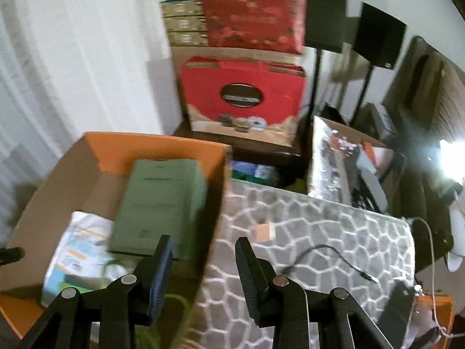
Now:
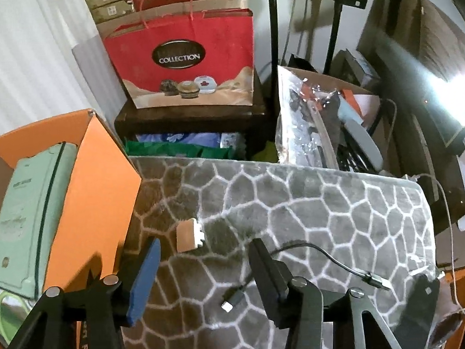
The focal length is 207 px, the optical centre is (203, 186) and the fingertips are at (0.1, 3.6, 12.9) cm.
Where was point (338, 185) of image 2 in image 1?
[350, 216]
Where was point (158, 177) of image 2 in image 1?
[241, 194]
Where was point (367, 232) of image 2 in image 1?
[365, 247]
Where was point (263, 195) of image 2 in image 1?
[306, 215]
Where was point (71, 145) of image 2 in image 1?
[199, 161]
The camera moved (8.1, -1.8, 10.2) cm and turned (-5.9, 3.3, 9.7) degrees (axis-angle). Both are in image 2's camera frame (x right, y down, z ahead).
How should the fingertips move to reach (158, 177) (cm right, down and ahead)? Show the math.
Same point in image 1: (241, 194)
Lens distortion: small
With the camera's turn undone = (241, 194) rotated by (5.9, -3.3, -9.7) degrees = (228, 167)
Parallax in x = 228 - 158 = 70 px
Pixels from centre = 228 - 203 = 25 px
Depth = (focal length * move right - pixels from centre * move ahead) / parallax = (207 * 8.1 - 25 * 10.2) / 70 = (1676.7 - 255) / 70 = 1421.7 / 70 = 20.3 cm
Right of the camera = (x - centre x) * depth / focal length = (158 - 203) * 20.3 / 207 = -4.4 cm
Down from the camera = (y - centre y) * depth / focal length = (177 - 186) * 20.3 / 207 = -0.9 cm
From the fingertips = (right, down, depth) - fingertips = (-4.4, -0.9, 20.3) - (0.1, 3.6, 12.9) = (-4.5, -4.5, 7.4) cm
If I closed now, would that point be between the fingertips? no
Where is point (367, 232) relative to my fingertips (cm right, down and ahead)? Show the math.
Same point in image 1: (365, 247)
Lens distortion: large, but it has little effect on this depth
With the camera's turn undone = (365, 247) rotated by (5.9, -3.3, -9.7) degrees = (350, 197)
Parallax in y = 197 - 232 = -35 px
Pixels from centre = 197 - 186 = 11 px
Depth = (focal length * move down - pixels from centre * move ahead) / parallax = (207 * (-1.8) - 11 * 10.2) / (-35) = (-372.6 - 112.2) / (-35) = -484.8 / (-35) = 13.9 cm
Right of the camera: about 14.7 cm
Down from the camera: about 4.1 cm
From the fingertips = (right, down, depth) - fingertips = (14.7, 4.1, 13.9) - (0.1, 3.6, 12.9) = (14.6, 0.5, 1.0) cm
If I closed now, would that point be between the fingertips? no
